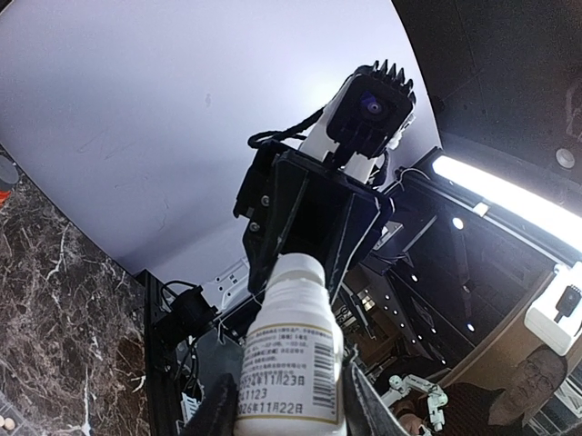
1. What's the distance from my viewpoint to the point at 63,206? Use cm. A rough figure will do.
60
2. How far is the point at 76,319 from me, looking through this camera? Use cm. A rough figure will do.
40
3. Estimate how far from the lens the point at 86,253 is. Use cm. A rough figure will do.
54
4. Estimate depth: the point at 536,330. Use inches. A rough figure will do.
15
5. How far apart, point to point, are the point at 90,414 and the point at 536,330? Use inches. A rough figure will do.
27
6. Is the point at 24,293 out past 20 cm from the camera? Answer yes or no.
Yes.
